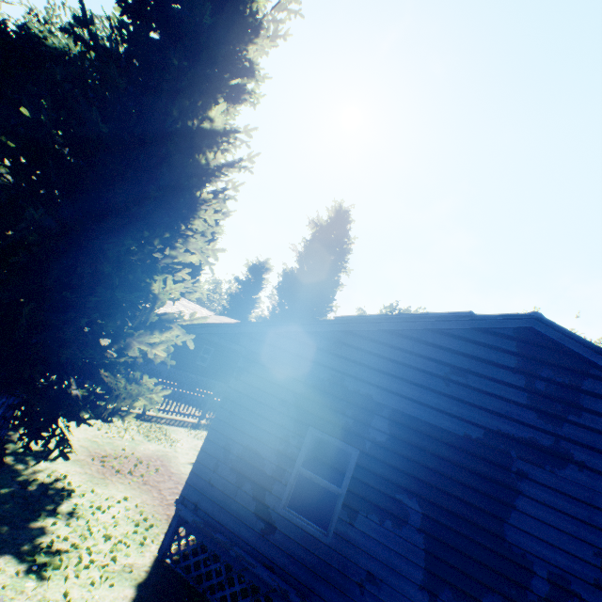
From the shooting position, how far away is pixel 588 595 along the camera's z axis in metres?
4.07

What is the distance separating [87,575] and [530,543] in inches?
277

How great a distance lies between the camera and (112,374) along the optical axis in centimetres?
687

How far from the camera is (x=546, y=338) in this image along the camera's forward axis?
4883 mm

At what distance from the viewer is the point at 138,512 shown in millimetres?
7090

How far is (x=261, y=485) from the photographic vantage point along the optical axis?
19.2 feet

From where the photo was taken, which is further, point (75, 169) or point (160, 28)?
point (160, 28)

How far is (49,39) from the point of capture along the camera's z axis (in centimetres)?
2723

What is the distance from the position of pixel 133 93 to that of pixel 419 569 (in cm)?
1130

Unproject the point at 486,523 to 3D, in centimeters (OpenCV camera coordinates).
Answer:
(287, 344, 465)

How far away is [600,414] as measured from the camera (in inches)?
184

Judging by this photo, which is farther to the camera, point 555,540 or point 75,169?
point 75,169

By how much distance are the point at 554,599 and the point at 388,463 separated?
2.59 meters

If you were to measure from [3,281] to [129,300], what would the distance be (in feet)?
8.55

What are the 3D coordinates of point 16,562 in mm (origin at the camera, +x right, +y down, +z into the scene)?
(-4494, 4123, 4754)

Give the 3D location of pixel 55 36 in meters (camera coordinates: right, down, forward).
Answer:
(-24.14, -26.09, 29.66)

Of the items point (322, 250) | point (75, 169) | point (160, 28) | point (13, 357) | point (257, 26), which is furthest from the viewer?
point (322, 250)

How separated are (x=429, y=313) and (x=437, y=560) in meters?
11.8

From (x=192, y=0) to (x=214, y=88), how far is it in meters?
1.99

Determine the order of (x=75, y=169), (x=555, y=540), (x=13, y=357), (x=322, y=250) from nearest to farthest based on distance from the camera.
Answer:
(x=555, y=540), (x=13, y=357), (x=75, y=169), (x=322, y=250)

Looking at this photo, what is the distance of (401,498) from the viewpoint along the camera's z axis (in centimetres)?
509

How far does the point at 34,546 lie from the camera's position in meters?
5.13
